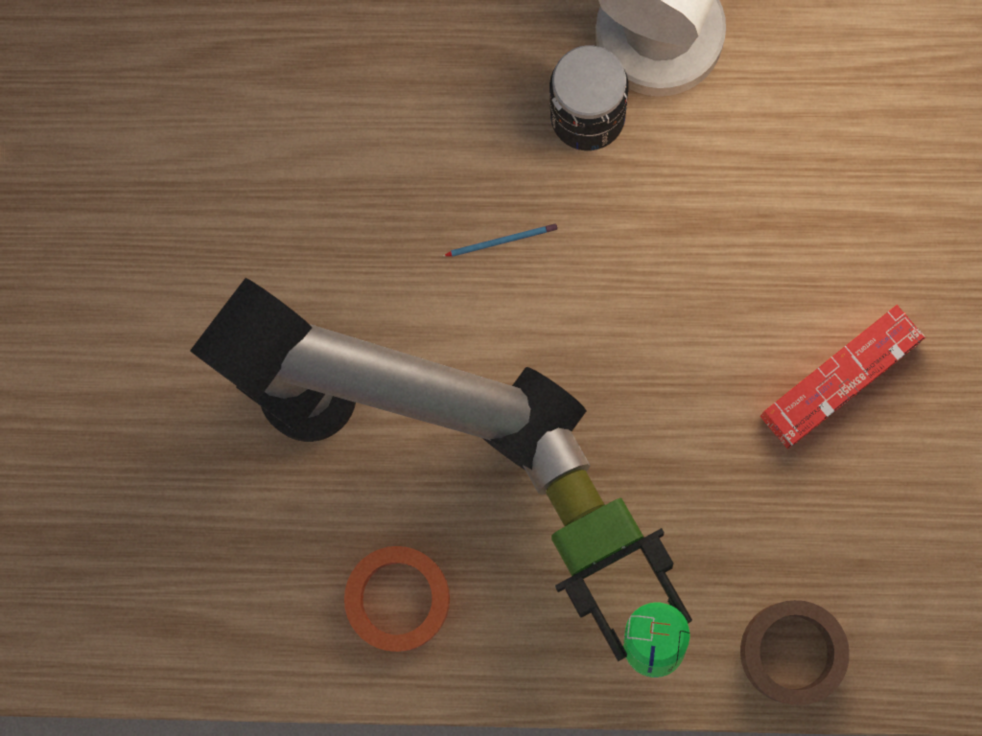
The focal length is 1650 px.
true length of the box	0.2 metres
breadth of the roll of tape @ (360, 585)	0.1 metres
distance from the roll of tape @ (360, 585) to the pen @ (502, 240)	0.4 metres
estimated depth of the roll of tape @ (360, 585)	1.7 metres
